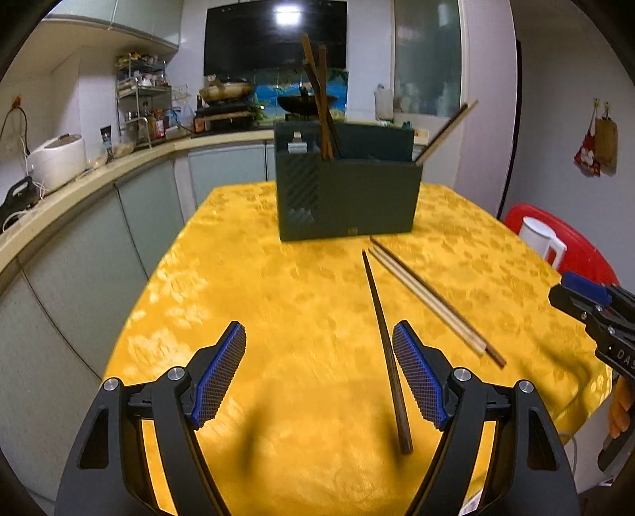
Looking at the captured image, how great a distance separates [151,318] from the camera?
8.39 inches

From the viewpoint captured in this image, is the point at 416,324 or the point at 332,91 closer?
the point at 416,324

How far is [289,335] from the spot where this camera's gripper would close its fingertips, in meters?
0.087

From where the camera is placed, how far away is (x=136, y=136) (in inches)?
35.08

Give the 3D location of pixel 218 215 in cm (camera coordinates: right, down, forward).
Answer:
(-18.5, -9.0, 42.7)

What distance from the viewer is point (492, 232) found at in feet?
1.318

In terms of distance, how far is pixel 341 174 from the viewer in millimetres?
300

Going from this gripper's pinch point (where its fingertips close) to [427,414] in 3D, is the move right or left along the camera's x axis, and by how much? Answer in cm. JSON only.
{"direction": "right", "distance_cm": 3.9}

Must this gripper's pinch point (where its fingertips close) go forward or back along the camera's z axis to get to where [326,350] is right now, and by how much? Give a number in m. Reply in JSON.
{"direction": "forward", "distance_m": 0.067}

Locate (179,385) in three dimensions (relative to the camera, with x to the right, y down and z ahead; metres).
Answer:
(-0.046, 0.041, 0.066)

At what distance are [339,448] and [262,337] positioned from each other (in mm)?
116

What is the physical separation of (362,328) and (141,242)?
2.791ft

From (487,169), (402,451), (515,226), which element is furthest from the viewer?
(487,169)

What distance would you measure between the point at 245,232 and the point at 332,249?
0.142 m

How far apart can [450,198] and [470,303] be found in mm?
409

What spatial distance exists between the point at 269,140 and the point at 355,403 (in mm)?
1041

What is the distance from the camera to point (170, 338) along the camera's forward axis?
7.71 inches

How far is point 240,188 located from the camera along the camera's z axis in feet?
1.826

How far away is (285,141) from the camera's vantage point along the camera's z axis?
268mm

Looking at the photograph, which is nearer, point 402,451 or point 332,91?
point 402,451

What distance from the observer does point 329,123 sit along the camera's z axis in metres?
0.251

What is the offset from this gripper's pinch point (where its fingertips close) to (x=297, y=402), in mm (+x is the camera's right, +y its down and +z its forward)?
(-14, 66, 26)

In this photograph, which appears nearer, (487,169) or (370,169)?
(370,169)

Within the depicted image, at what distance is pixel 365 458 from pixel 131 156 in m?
1.118

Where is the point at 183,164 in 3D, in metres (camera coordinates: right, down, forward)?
(-0.619, -0.461, 0.946)

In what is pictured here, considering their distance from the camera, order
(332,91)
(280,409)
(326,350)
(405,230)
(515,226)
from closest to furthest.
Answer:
(280,409) < (326,350) < (405,230) < (515,226) < (332,91)

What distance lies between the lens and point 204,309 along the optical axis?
0.761ft
